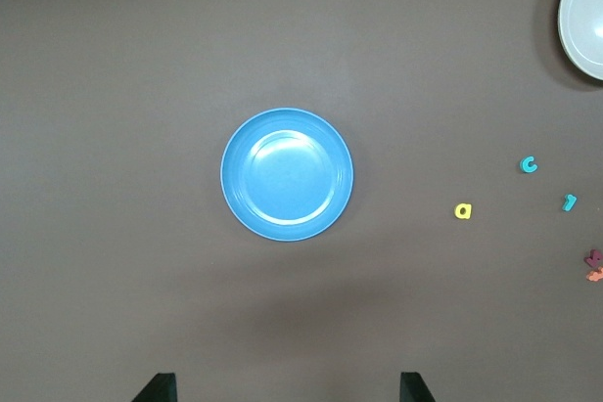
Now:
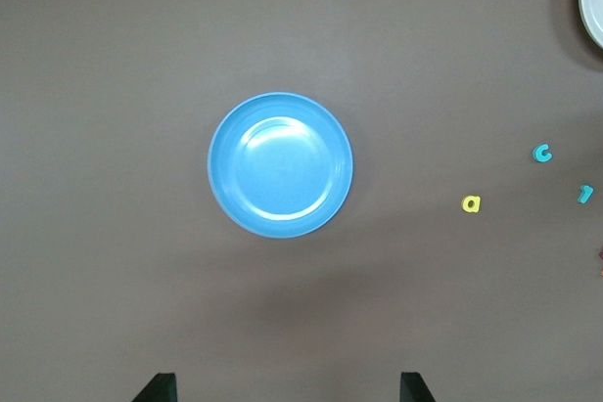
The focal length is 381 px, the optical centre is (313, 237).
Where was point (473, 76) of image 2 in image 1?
[463, 94]
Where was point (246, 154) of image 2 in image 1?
[254, 163]
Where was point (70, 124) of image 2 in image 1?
[95, 136]
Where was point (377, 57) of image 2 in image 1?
[375, 76]
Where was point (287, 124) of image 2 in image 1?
[293, 137]
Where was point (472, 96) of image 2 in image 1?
[463, 112]
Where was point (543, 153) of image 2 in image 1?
[529, 164]
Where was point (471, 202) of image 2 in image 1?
[463, 210]
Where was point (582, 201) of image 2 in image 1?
[567, 209]
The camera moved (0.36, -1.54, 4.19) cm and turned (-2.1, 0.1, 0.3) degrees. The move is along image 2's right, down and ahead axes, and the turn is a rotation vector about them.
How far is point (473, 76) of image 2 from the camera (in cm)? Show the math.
Same point in image 1: (463, 94)
Lens distortion: small
With the camera's turn undone = (463, 94) rotated by (2.1, -0.1, -0.3) degrees = (464, 77)
Parallax in x = 464 − 473 = -9 px, too small to triangulate
Depth by eye ≈ 52.8 cm
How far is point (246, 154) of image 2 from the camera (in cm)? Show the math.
Same point in image 1: (254, 163)
Lens distortion: small
With the camera's turn undone = (254, 163) rotated by (2.1, -0.1, -0.3) degrees = (252, 149)
Parallax in x = 252 − 246 = 6 px, too small to triangulate
Depth by eye ≈ 53.2 cm
